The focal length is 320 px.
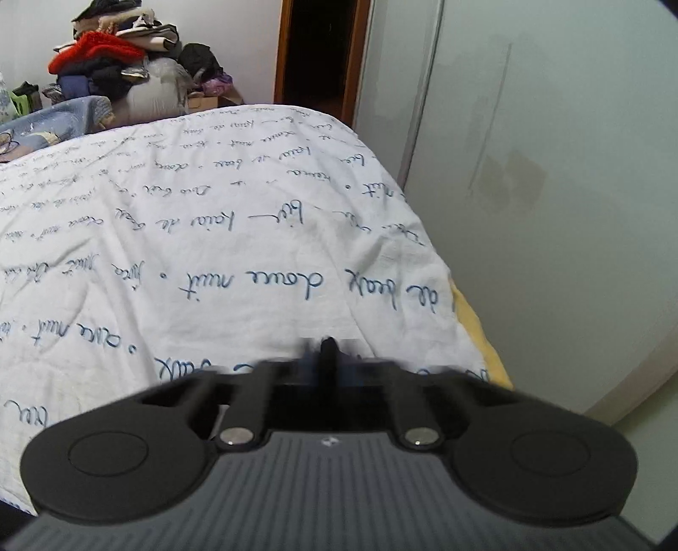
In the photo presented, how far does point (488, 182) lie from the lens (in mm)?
503

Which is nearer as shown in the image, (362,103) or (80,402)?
(80,402)

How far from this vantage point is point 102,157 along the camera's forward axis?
0.37m

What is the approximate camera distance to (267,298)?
0.19 metres

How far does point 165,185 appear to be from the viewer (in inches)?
11.37

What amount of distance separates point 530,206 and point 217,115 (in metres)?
0.53

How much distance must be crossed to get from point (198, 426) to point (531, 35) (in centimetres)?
58.9

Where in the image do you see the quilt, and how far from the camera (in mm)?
(212, 237), 224 mm

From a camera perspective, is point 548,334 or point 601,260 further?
point 548,334

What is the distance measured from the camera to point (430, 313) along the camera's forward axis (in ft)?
0.60

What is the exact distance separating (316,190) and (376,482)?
9.80 inches

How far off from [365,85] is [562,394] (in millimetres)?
1421

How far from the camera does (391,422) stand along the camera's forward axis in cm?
6.4

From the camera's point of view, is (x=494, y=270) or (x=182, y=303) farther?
(x=494, y=270)

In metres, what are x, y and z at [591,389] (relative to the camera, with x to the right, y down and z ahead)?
(0.331, 0.150, 0.280)

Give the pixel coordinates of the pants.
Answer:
(90, 79)

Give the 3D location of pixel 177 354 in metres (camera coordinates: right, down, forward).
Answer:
(-0.083, 0.044, 0.152)

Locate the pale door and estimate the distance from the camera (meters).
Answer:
[551,191], 0.358 meters

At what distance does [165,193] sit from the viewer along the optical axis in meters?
0.28

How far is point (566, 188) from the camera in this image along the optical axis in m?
0.33
